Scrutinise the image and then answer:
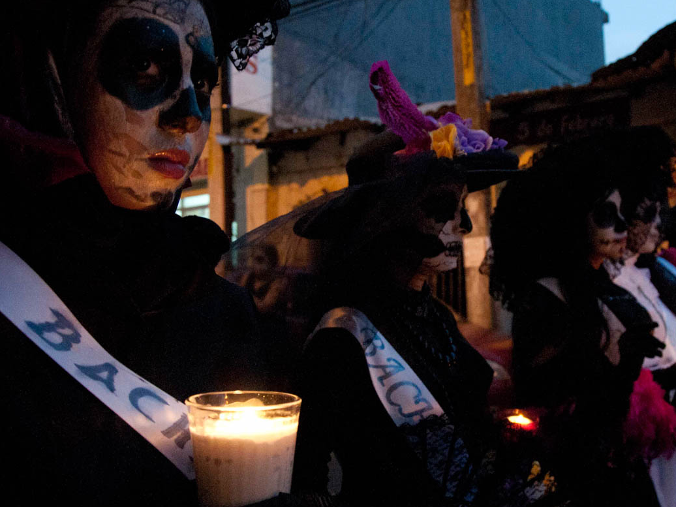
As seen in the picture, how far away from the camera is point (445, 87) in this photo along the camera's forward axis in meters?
20.8

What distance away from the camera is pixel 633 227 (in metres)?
3.11

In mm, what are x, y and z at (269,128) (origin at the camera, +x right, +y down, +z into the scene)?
(-1500, -2769, 14545)

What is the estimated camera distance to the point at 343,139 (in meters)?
13.4

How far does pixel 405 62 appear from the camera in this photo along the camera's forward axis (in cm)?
1853

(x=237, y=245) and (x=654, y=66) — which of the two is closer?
(x=237, y=245)

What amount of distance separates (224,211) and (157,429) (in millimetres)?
10322

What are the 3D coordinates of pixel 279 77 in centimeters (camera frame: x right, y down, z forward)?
(-132, -402, 1499)

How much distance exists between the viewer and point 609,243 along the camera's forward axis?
281 cm

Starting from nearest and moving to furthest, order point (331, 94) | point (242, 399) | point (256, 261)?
point (242, 399) → point (256, 261) → point (331, 94)

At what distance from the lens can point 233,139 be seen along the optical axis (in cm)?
1436

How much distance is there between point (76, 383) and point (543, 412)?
1.83 m

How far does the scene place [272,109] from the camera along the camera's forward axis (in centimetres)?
1454

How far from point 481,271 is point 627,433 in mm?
1210

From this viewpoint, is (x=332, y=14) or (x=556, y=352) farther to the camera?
(x=332, y=14)

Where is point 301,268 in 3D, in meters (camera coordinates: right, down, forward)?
(-0.12, 0.05, 2.09)

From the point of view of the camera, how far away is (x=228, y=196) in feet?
38.1

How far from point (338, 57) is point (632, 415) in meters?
15.2

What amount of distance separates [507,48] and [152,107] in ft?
70.0

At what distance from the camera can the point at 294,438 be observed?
1.04 meters

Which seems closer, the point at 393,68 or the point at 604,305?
the point at 604,305

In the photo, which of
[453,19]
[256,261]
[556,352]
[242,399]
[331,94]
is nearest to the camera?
[242,399]

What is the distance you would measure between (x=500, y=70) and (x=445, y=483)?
20660 millimetres
